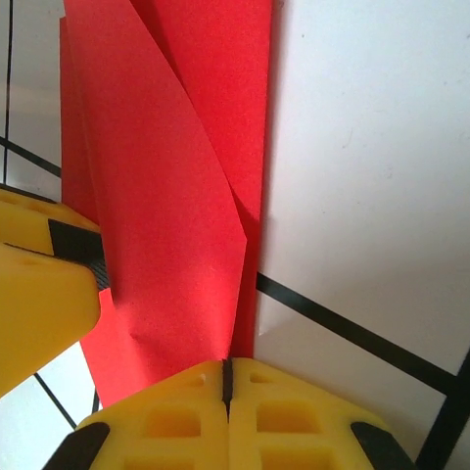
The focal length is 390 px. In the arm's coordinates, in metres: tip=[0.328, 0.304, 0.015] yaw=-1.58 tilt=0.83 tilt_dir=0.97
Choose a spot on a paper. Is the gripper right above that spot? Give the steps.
Paper: pixel (172, 196)
Spot straight below the gripper: (238, 377)
Offset right in the picture ≈ -0.014 m
Offset up in the picture ≈ 0.045 m
Picture right, in the arm's axes = (cos(yaw), sin(yaw)) = (cos(-1.58), sin(-1.58)) = (-0.009, -1.000)
Picture up, in the arm's axes = (-sin(yaw), cos(yaw)) = (1.000, -0.009)
Move = offset right × picture right + offset up × picture up = -0.014 × (-0.009, -1.000) + 0.045 × (1.000, -0.009) = (0.045, 0.014) m
Goal = tip + move = (0.328, 0.304) + (0.045, 0.014) = (0.373, 0.318) m
Distance to move = √(0.045² + 0.014²) = 0.047 m
Lined up (within 0.02 m)? 0.047 ≥ 0.02, so no
